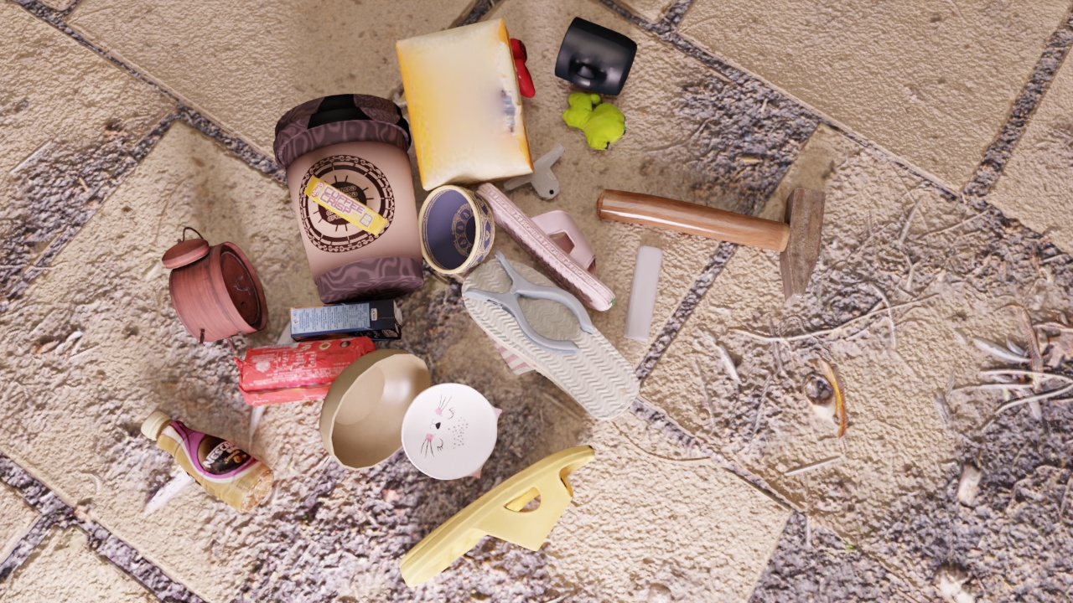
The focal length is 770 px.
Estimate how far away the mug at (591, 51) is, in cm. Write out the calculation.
Edges: (561, 44), (629, 71)
Physical size ≈ 10.2 cm
Size in the image = sqrt((629 - 561)^2 + (71 - 44)^2) = 73 px
Depth = focal length * physical size / size in the image = 770 * 10.2 / 73 = 107.6 cm
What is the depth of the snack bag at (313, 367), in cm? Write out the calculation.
Edges: (236, 366), (375, 349)
Physical size ≈ 17.1 cm
Size in the image = sqrt((375 - 236)^2 + (366 - 349)^2) = 140 px
Depth = focal length * physical size / size in the image = 770 * 17.1 / 140 = 94.1 cm
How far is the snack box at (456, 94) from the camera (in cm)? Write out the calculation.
Edges: (451, 28), (479, 182)
Physical size ≈ 20.4 cm
Size in the image = sqrt((479 - 451)^2 + (182 - 28)^2) = 157 px
Depth = focal length * physical size / size in the image = 770 * 20.4 / 157 = 100.1 cm
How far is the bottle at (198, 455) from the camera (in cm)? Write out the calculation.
Edges: (144, 421), (271, 488)
Physical size ≈ 17.2 cm
Size in the image = sqrt((271 - 144)^2 + (488 - 421)^2) = 144 px
Depth = focal length * physical size / size in the image = 770 * 17.2 / 144 = 92.0 cm
